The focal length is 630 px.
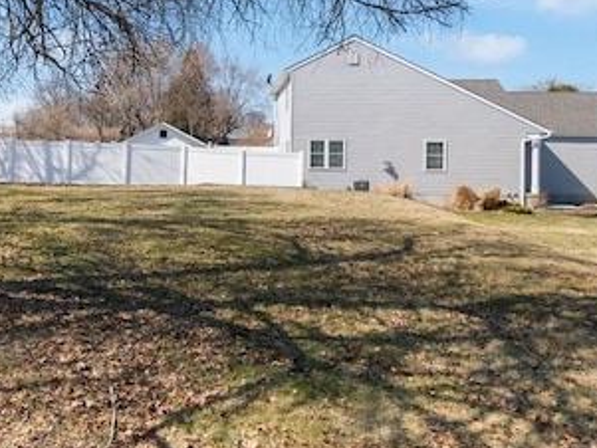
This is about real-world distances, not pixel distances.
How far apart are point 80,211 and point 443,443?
6.94 m

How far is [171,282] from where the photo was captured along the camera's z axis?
5926 mm

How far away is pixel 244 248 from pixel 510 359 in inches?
130

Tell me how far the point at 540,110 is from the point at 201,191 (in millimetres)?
18062

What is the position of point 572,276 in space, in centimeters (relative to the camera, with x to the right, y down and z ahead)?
(286, 51, 752)

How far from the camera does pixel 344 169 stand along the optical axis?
22.2 metres

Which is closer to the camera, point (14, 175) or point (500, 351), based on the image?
point (500, 351)

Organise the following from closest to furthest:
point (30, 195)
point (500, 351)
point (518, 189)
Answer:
point (500, 351), point (30, 195), point (518, 189)

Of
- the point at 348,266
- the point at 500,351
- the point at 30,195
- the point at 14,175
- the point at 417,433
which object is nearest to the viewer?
the point at 417,433

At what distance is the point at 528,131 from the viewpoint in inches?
919

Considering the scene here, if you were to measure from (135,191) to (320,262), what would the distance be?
7926 millimetres

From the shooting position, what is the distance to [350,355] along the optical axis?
15.7ft

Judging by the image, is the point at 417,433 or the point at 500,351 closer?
the point at 417,433

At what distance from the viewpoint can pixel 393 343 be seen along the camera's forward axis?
5.09 m

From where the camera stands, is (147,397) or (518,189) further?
(518,189)

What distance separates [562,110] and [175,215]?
2223 centimetres

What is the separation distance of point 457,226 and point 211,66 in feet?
86.4

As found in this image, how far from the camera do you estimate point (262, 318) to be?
5309 mm

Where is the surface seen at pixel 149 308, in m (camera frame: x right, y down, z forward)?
(-1.27, 0.71, 5.26)

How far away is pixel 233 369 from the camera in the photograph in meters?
4.39

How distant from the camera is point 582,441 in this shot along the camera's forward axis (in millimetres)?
4044

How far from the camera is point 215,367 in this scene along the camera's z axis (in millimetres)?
4387

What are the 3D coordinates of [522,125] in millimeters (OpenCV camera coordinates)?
(7583, -3523, 23282)
